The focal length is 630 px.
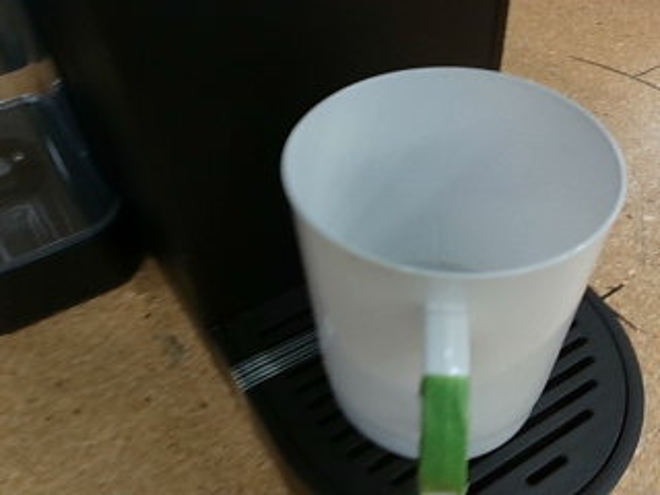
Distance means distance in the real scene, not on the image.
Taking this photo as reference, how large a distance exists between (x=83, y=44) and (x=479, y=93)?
0.099 meters

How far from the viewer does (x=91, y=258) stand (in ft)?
0.817

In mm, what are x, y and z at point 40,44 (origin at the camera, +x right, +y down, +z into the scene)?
(-96, -65, 205)

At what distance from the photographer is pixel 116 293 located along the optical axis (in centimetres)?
26.3

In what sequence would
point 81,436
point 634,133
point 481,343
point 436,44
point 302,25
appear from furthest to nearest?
point 634,133, point 81,436, point 436,44, point 302,25, point 481,343

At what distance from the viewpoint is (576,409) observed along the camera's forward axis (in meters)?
0.185

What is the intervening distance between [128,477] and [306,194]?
119mm

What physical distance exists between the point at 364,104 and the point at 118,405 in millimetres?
142

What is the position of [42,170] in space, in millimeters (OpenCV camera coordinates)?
(-105, -27, 224)

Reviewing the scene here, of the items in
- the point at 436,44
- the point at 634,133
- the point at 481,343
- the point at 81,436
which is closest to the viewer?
the point at 481,343

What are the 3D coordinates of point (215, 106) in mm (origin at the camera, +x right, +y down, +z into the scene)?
(-31, -35, 158)

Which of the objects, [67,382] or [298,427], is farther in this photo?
[67,382]

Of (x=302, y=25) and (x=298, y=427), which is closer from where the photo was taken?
(x=302, y=25)

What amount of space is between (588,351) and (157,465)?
14.4 centimetres

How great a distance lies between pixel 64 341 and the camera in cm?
24.7

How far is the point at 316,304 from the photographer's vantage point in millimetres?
152

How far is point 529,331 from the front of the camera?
13.1 cm

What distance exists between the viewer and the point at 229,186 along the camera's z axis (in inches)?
6.96

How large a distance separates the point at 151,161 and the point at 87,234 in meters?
0.097

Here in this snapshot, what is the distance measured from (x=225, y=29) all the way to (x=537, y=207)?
0.092m

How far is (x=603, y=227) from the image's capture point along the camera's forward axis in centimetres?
12.3

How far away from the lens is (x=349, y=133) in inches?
6.48

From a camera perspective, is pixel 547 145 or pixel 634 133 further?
pixel 634 133
